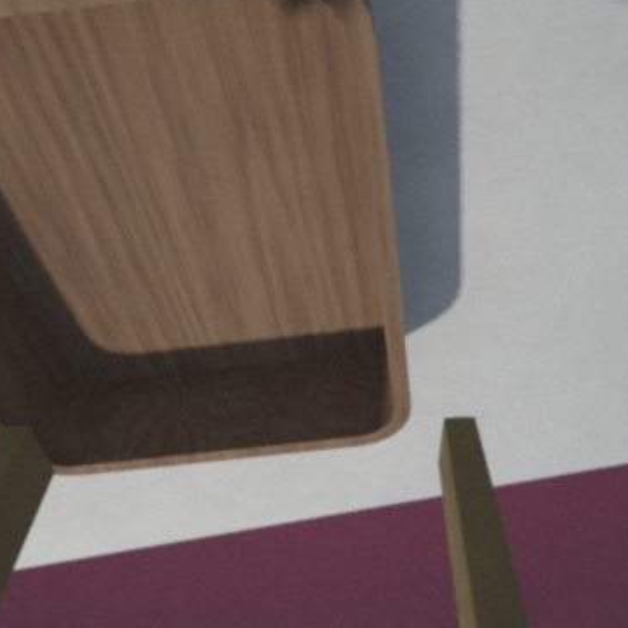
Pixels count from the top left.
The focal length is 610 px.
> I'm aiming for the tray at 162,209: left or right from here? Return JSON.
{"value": "left"}
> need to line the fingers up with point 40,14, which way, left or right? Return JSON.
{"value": "left"}
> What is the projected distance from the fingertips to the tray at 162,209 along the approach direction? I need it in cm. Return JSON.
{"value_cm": 11.4}
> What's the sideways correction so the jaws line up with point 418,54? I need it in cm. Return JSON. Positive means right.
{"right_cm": 4.5}
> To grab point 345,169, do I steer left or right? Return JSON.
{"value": "right"}
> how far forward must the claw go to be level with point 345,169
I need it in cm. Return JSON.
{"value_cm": 11.5}
